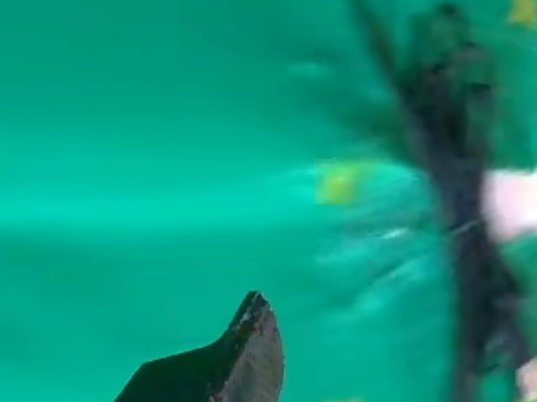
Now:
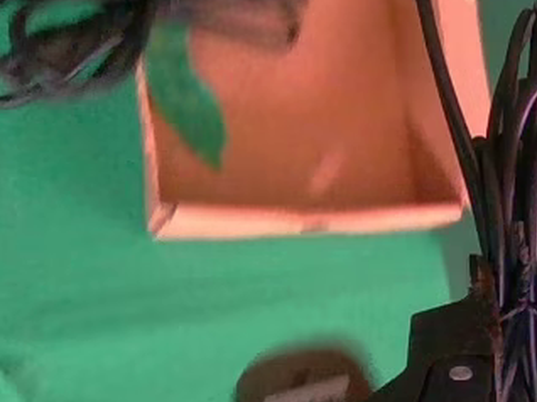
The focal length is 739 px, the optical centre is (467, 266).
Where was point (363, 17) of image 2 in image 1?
out of view
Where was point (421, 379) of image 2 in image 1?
on the gripper
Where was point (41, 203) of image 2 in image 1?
out of view
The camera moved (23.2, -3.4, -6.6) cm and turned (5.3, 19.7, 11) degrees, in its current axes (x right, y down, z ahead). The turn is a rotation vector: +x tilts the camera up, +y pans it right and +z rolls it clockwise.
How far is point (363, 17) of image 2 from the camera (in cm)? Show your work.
Same point in image 1: out of view, so can't triangulate
Depth ≈ 51.1 cm
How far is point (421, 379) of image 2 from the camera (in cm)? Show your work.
Same point in image 1: it moves with the camera, so can't triangulate
Depth ≈ 11.4 cm
